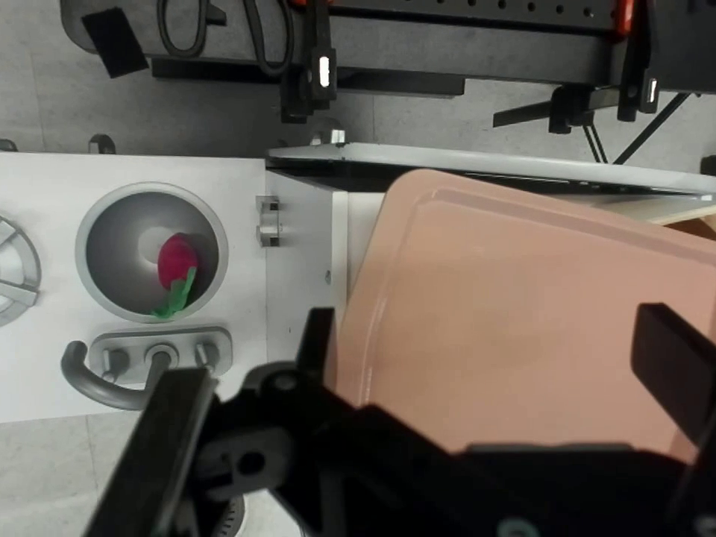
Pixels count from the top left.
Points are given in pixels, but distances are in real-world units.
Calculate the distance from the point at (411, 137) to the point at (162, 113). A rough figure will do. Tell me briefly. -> Roughly 49 cm in a straight line.
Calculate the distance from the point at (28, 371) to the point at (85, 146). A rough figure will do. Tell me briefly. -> Roughly 52 cm in a straight line.
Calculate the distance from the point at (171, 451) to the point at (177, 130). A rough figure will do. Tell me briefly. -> Roughly 104 cm in a straight line.
